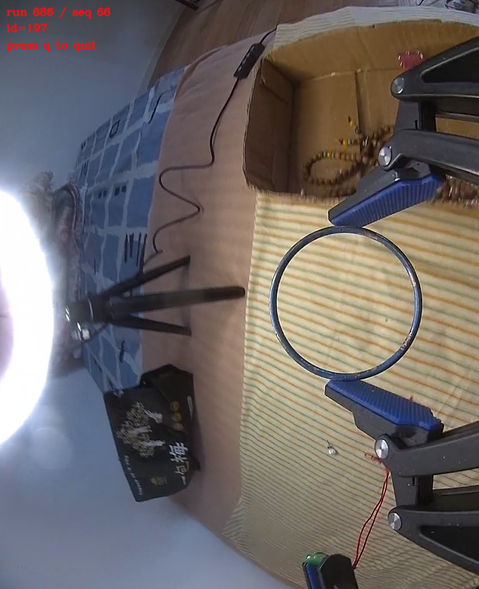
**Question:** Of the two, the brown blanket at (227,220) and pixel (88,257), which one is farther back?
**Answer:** Pixel (88,257).

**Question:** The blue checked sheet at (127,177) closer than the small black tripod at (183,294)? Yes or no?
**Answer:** No.

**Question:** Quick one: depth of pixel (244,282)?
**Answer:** 326 mm.

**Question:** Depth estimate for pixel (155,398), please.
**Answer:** 359 mm.

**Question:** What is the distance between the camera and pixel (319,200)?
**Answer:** 179 mm.

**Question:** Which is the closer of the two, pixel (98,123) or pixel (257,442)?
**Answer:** Pixel (257,442).

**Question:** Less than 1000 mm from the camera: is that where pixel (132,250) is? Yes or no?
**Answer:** Yes.

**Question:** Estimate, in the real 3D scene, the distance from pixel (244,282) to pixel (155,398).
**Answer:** 214 mm.

